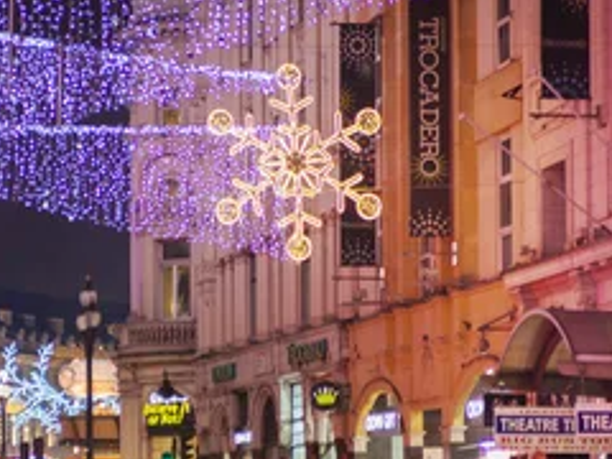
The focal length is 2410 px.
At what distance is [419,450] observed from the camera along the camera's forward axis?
47.0m

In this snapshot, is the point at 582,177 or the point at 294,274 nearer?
the point at 582,177

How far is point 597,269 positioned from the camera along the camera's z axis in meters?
35.9

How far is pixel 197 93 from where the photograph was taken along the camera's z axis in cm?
6315

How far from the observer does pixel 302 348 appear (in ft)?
183

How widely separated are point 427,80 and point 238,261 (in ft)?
70.5

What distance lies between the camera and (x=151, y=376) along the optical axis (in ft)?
239

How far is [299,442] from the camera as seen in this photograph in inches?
2280

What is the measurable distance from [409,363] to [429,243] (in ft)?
9.39

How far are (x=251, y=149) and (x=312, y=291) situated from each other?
3.69m

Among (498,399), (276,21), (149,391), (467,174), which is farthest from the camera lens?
(149,391)

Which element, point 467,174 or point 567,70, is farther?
point 467,174

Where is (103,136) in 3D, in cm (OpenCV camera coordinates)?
(-463, -213, 5488)

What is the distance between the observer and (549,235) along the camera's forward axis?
1536 inches

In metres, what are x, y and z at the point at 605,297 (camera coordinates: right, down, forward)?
(4.44, 1.00, 35.95)

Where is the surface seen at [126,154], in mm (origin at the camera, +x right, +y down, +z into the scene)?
(-4849, -2031, 64783)

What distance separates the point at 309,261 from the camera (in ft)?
185

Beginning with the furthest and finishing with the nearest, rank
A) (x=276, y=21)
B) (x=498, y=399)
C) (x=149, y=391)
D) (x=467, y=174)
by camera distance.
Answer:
(x=149, y=391), (x=276, y=21), (x=467, y=174), (x=498, y=399)

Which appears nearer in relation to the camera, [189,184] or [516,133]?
[516,133]

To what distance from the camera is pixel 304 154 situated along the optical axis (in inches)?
1505

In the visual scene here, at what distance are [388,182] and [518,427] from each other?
23.0 metres

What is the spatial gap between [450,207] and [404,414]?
672cm

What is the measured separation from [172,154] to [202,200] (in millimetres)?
3010
